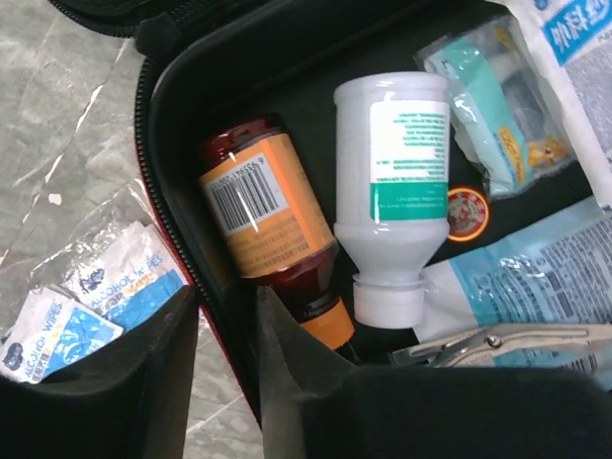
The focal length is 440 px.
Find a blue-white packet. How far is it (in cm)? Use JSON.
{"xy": [570, 272], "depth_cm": 19.1}
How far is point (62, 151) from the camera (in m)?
0.221
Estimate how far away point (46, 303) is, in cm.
21.5
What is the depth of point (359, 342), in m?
0.213
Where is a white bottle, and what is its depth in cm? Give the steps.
Position in the image: (390, 227)
Edges: (391, 73), (393, 328)
Size in the image = sqrt((393 - 391)^2 + (328 - 73)^2) = 255 px
Real size ≈ 9.9 cm
Depth = focal length * real size / size in the image = 440 * 9.9 / 255 = 17.1 cm
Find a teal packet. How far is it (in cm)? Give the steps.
Position in the image: (510, 139)
Edges: (463, 36), (531, 184)
Size in the image = sqrt((531 - 463)^2 + (184 - 36)^2) = 163 px
Real size ≈ 7.1 cm
Depth = focal length * real size / size in the image = 440 * 7.1 / 163 = 19.2 cm
